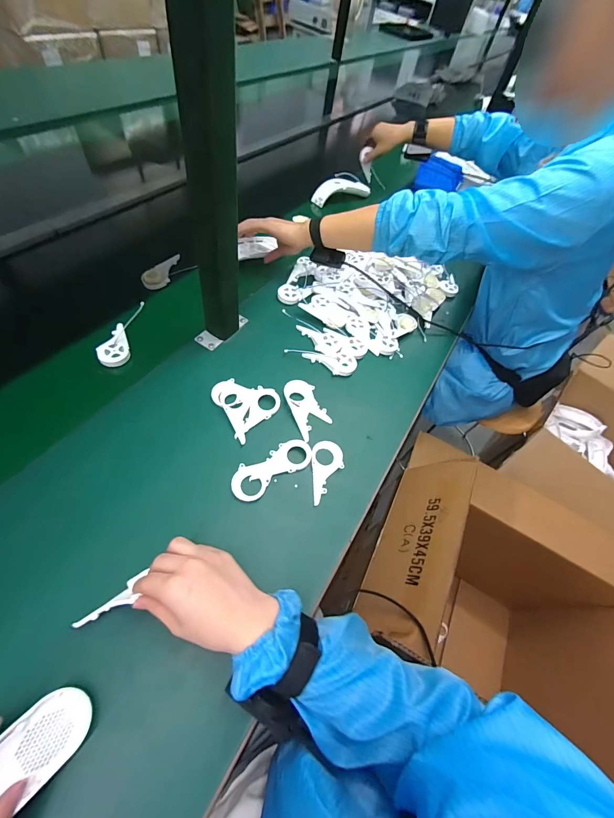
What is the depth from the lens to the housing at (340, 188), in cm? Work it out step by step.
Edge pixels: (310, 200), (368, 186)
Real span parallel to the image plane: about 17.3 cm
Span in the image = sqrt((368 - 310)^2 + (200 - 186)^2) = 60 px
Focal length: about 330 px
Depth = focal length * real span / span in the image = 330 * 17.3 / 60 = 95.2 cm
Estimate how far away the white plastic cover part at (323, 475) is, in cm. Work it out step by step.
Edge pixels: (314, 444), (318, 505)
Real span parallel to the image plane: about 8.7 cm
Span in the image = sqrt((318 - 314)^2 + (505 - 444)^2) = 61 px
Depth = focal length * real span / span in the image = 330 * 8.7 / 61 = 47.1 cm
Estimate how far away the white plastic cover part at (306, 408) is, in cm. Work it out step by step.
Edge pixels: (293, 380), (307, 442)
Real span parallel to the image plane: about 10.1 cm
Span in the image = sqrt((307 - 293)^2 + (442 - 380)^2) = 64 px
Depth = focal length * real span / span in the image = 330 * 10.1 / 64 = 52.1 cm
